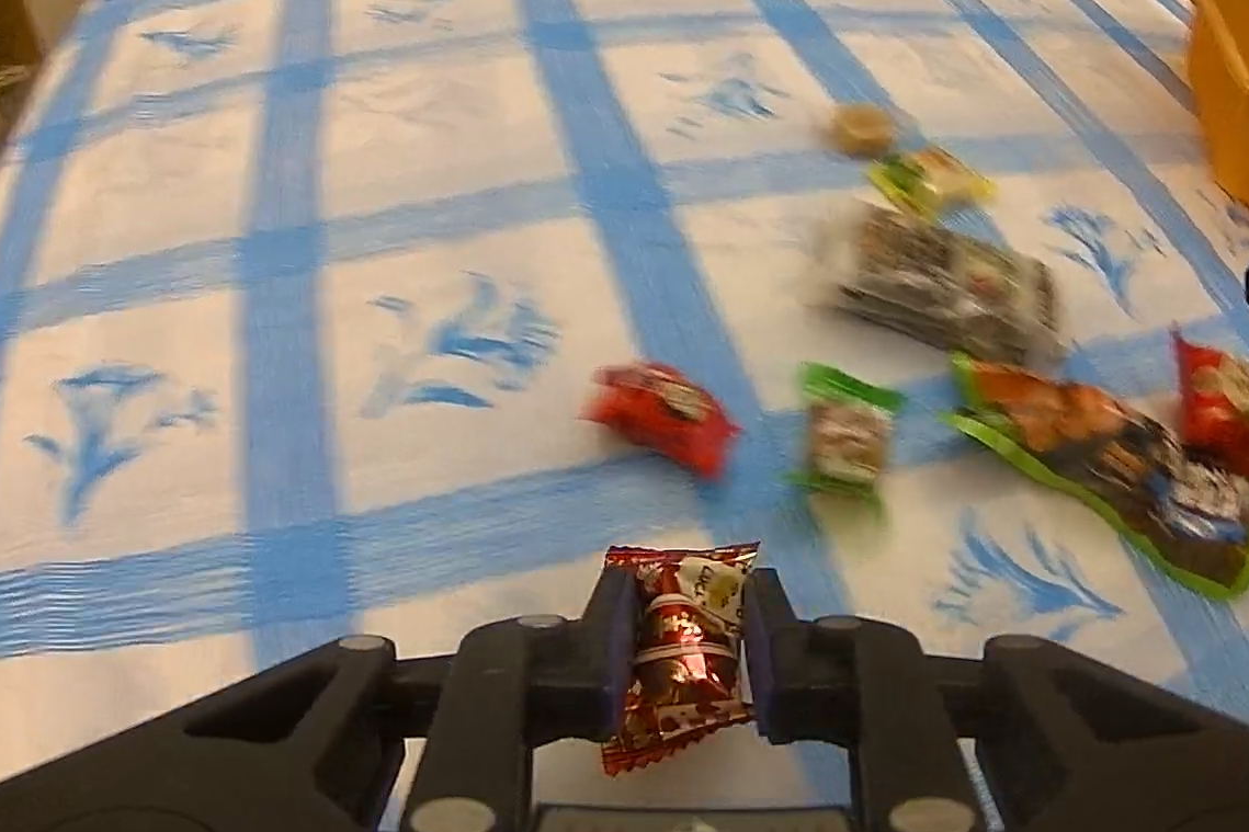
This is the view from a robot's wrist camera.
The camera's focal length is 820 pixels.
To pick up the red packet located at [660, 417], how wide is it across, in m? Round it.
Around 0.02 m

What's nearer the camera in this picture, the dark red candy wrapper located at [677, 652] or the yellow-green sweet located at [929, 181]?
The dark red candy wrapper

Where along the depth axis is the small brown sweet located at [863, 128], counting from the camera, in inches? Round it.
Around 12 in

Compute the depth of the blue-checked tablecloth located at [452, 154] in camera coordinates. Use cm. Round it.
Around 28 cm

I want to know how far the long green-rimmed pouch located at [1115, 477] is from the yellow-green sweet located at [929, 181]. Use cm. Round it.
Around 13 cm

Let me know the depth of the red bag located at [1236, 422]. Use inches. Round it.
Around 8 in

